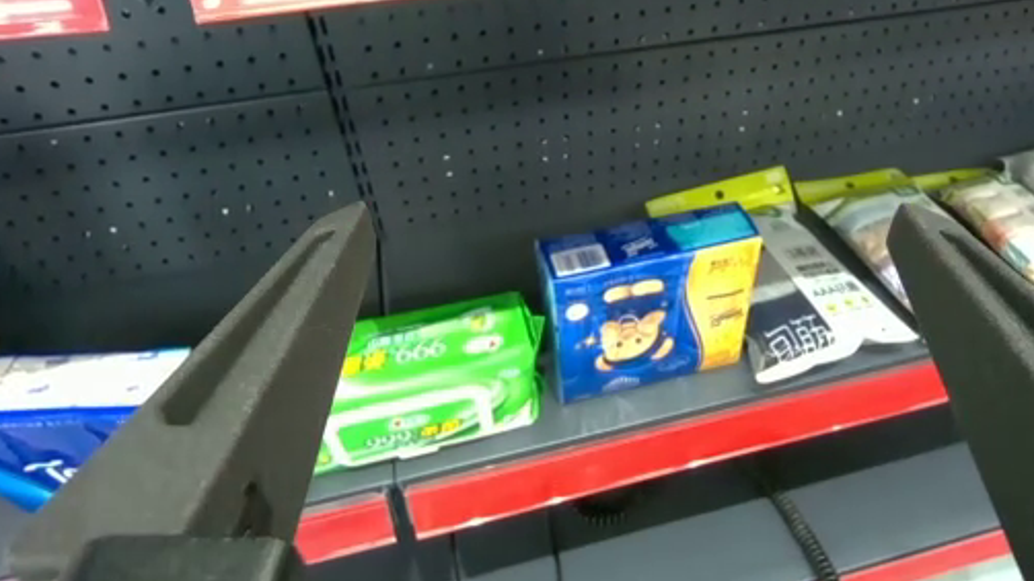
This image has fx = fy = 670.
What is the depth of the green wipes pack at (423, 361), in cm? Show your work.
Physical size ~ 10.1 cm
Edge pixels: (414, 313), (440, 446)
Size in pixels = sqrt((440 - 414)**2 + (446 - 313)**2) = 136 px
Distance = focal length * physical size / size in pixels = 670 * 10.1 / 136 = 49.8 cm
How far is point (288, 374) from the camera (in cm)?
9.3
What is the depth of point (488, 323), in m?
0.49
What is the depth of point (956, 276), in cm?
10.7
